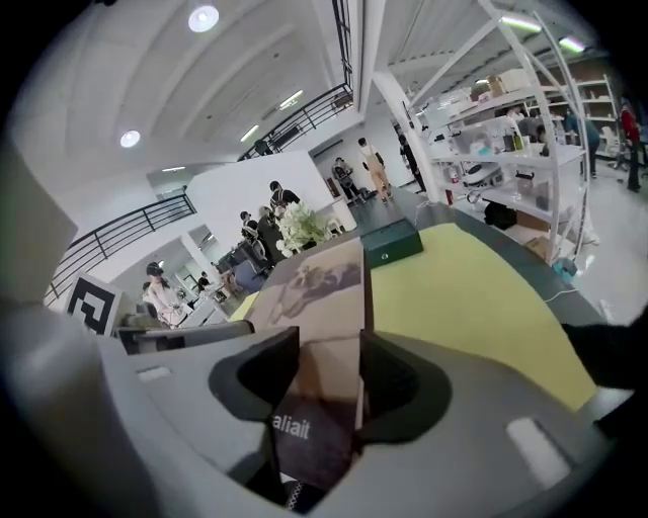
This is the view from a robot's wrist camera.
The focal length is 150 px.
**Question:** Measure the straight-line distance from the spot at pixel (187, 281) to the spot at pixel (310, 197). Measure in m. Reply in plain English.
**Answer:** Roughly 8.51 meters.

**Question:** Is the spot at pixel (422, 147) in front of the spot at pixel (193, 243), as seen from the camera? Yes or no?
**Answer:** Yes

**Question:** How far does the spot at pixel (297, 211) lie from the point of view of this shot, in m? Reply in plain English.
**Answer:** Somewhere near 0.48 meters.

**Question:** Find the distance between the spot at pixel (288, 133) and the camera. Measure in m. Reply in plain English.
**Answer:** Around 4.17 meters.

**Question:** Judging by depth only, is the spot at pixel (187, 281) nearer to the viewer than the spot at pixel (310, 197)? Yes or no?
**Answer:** No

